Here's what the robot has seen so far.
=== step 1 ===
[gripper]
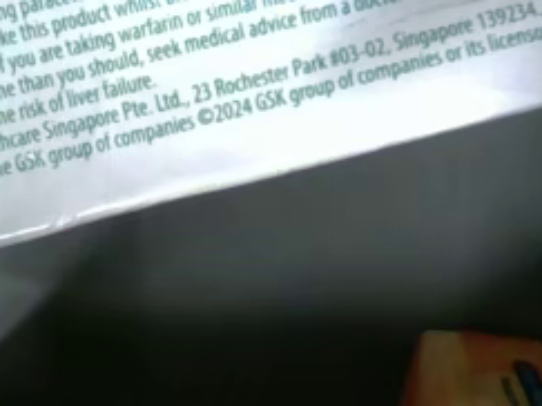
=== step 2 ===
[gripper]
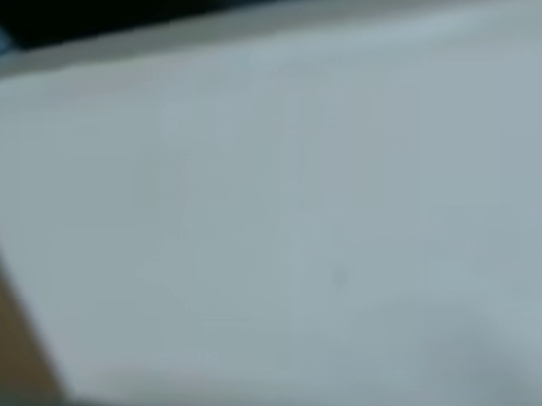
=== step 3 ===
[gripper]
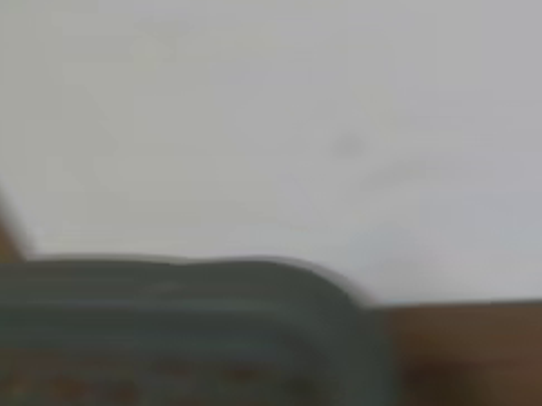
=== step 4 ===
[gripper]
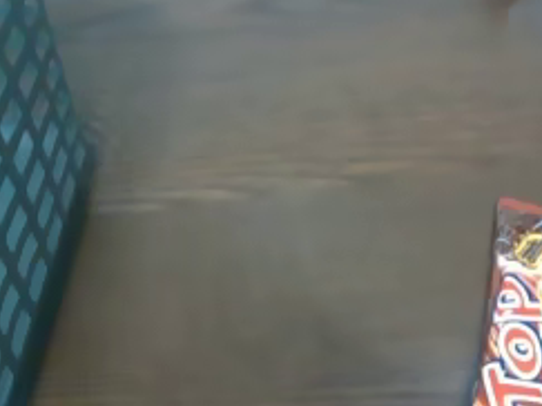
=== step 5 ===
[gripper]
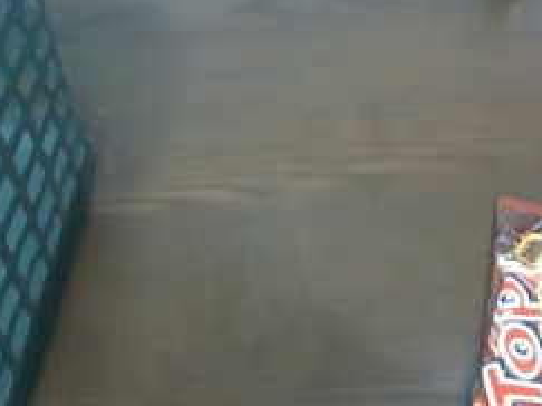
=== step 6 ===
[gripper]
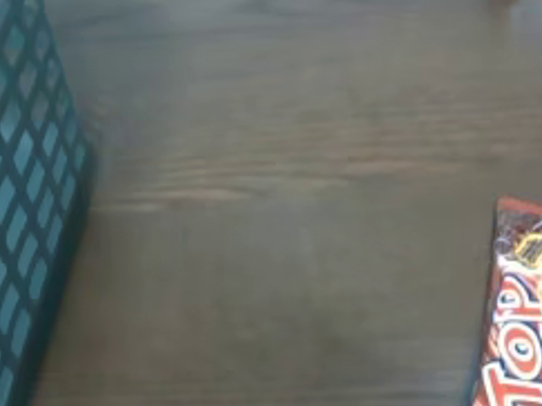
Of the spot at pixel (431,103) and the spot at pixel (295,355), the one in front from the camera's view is the spot at pixel (295,355).
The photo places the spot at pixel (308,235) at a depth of 48.9 centimetres.
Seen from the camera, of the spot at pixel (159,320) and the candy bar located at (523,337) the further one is the spot at pixel (159,320).
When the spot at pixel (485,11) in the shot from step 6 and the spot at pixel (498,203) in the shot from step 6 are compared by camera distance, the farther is the spot at pixel (485,11) in the shot from step 6.
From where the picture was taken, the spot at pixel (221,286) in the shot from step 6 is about 47.3 centimetres away.
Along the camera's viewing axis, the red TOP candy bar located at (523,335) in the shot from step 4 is 38.8 centimetres out.
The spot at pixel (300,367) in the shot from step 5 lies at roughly 42.4 centimetres from the camera.
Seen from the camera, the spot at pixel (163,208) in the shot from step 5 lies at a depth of 52.9 centimetres.
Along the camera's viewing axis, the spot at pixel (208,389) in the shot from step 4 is 42.4 centimetres out.
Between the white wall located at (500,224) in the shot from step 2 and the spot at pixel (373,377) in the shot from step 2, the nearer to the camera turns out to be the white wall located at (500,224) in the shot from step 2.
